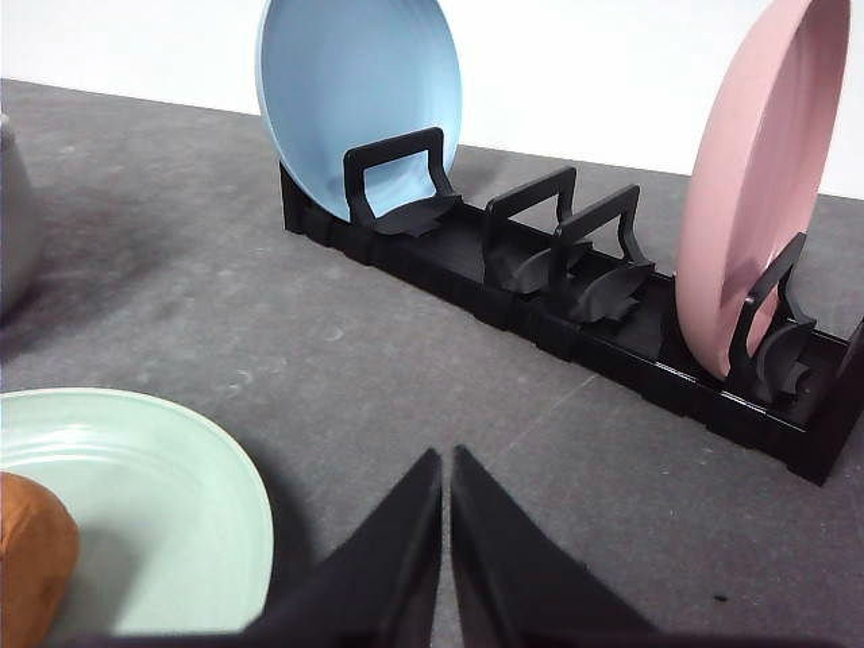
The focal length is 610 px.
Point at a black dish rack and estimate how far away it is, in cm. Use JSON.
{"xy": [596, 309], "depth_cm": 37.9}
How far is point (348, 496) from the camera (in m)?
0.268
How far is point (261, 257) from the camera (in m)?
0.451
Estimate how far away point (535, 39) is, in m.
0.644
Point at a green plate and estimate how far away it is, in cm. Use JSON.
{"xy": [164, 496], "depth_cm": 25.4}
